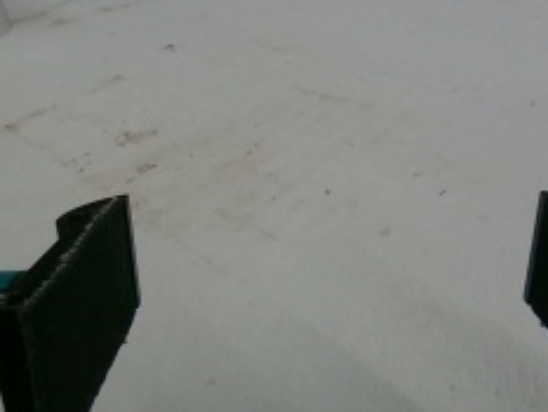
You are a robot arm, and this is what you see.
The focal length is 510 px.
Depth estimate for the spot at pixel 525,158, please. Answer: roughly 21.1 cm
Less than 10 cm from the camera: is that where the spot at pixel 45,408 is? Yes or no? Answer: yes
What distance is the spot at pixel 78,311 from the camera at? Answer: roughly 7.9 cm
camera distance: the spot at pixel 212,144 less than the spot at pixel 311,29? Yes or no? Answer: yes
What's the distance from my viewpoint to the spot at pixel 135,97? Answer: roughly 28.5 cm
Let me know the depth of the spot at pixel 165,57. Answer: roughly 32.8 cm
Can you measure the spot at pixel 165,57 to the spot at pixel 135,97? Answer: roughly 5.6 cm
